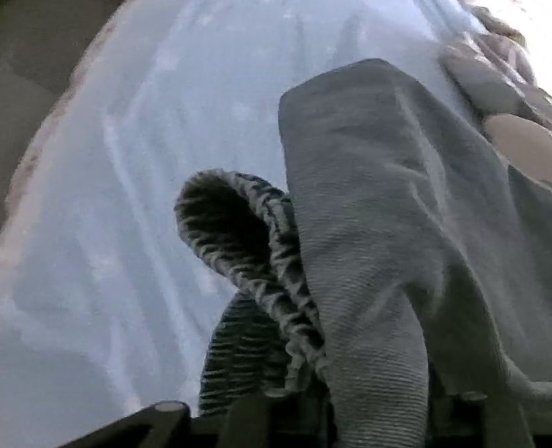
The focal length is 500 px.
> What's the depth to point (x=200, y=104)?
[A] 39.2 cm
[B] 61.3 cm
B
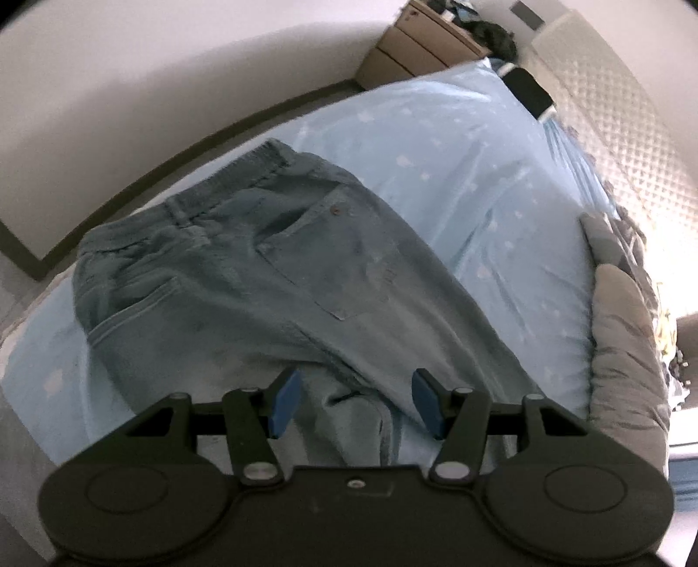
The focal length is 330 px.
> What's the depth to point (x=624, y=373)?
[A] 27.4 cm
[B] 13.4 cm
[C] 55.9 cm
C
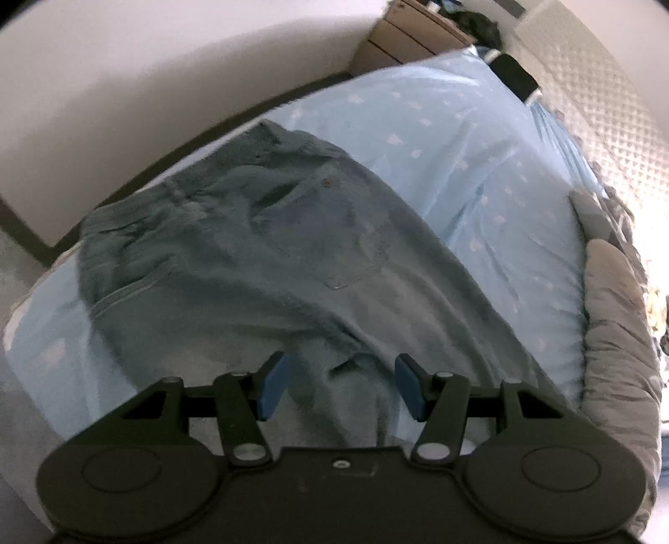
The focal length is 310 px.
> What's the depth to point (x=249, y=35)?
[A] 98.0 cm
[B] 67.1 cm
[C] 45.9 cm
B
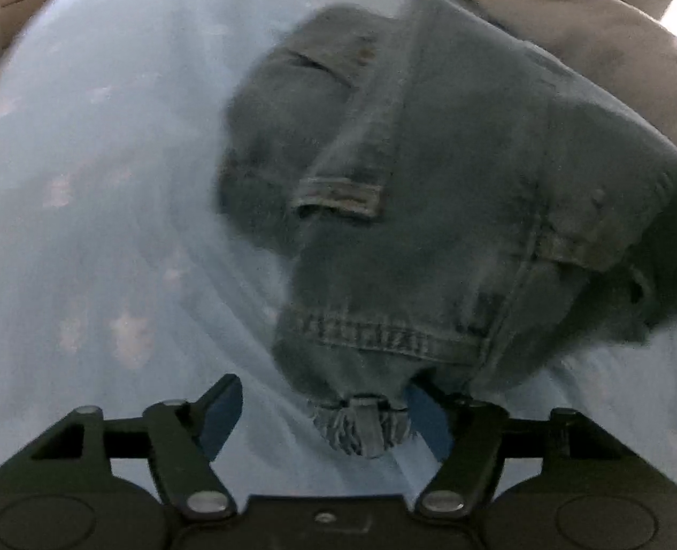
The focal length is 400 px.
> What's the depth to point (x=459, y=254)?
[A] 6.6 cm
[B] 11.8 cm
B
